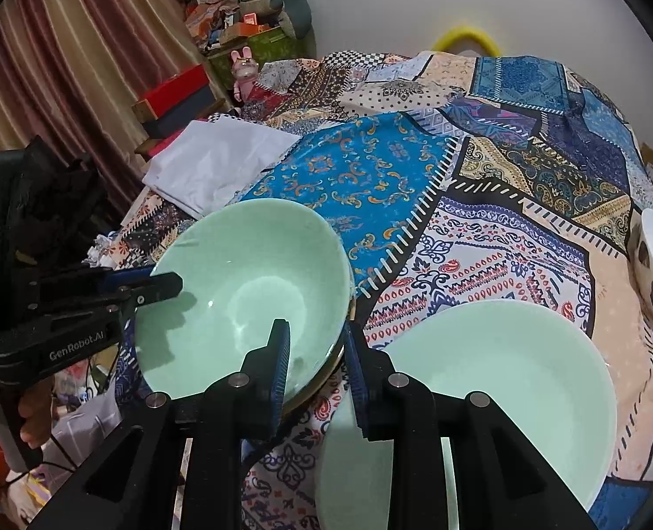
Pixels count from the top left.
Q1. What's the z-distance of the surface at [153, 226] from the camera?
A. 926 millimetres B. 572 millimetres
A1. B.

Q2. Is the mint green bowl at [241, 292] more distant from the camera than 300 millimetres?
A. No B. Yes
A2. A.

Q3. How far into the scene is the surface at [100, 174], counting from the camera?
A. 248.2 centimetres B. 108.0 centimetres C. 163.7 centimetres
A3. B.

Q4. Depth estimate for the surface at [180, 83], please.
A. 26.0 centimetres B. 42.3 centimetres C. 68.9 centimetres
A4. C.

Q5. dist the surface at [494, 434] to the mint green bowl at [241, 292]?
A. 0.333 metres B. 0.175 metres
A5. B.

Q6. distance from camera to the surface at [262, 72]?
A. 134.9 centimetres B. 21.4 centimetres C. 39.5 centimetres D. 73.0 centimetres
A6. D.

